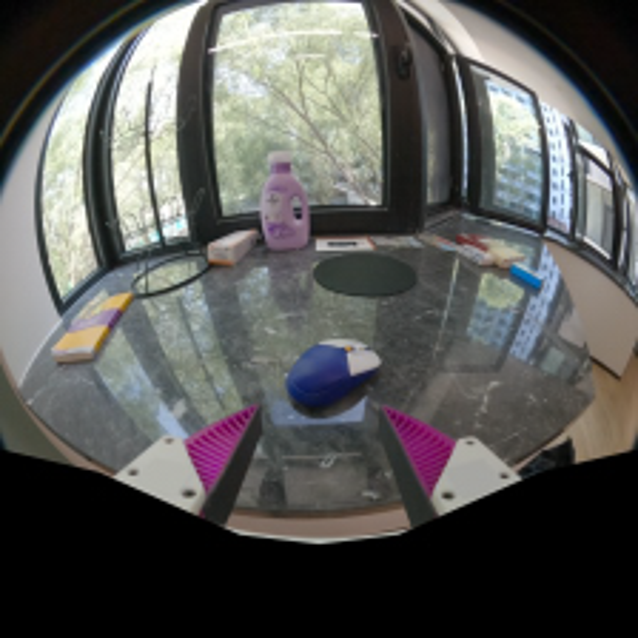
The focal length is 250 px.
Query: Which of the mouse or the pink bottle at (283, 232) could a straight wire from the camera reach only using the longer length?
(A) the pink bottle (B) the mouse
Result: (A)
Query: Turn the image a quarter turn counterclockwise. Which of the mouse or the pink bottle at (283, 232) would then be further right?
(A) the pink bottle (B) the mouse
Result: (B)
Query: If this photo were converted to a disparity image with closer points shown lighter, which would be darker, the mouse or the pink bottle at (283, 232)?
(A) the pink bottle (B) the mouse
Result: (A)
